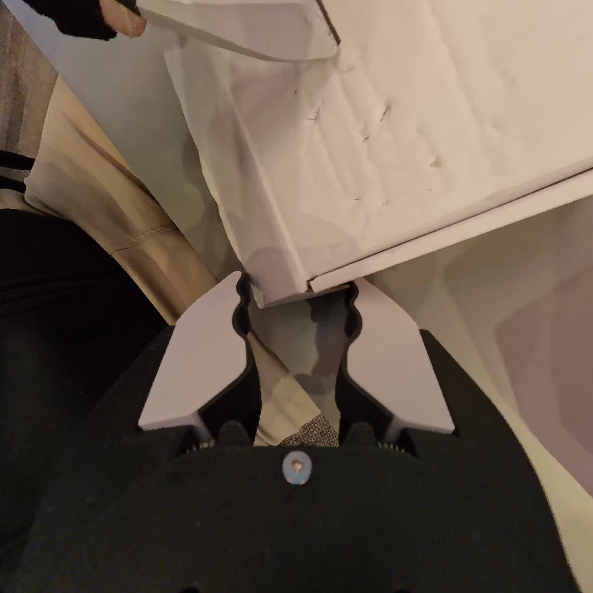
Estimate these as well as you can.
the spot at (495,409) camera range	6.5 cm.
depth order the spot at (481,95) vs the spot at (163,100) - farther	The spot at (163,100).
the spot at (476,81) z distance from camera	6.9 cm.
the spot at (182,183) distance from the spot at (495,409)	21.6 cm.
